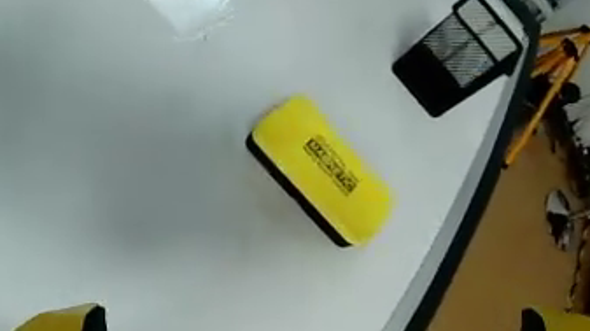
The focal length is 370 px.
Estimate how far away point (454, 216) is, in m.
0.325
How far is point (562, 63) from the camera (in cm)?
152.6
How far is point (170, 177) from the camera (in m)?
0.227
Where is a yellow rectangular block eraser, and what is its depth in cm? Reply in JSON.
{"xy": [295, 140], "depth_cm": 24.7}
